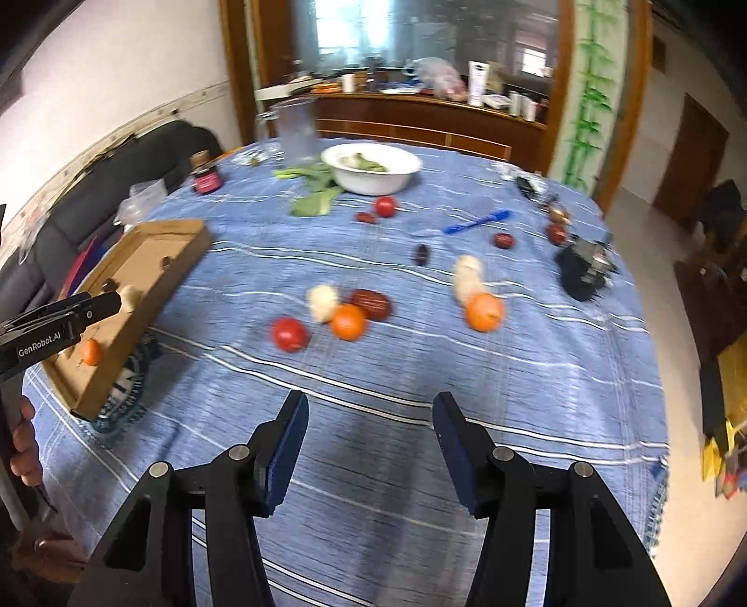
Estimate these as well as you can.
Does a band rising from the image's bottom edge touch the dark jar before it touches the dark date? No
Would an on-camera flash light the dark jar more strongly than the dark date? No
Suppose a gust pushed the dark date leftward in the camera's view. Would that bring it nearer to the dark jar side to side? Yes
Suppose the dark jar got nudged directly toward the dark date. Would it move to the right or left in the image? Right
In a camera coordinate system whose z axis points into the scene, would the dark jar sit at a higher z than the dark date? Yes
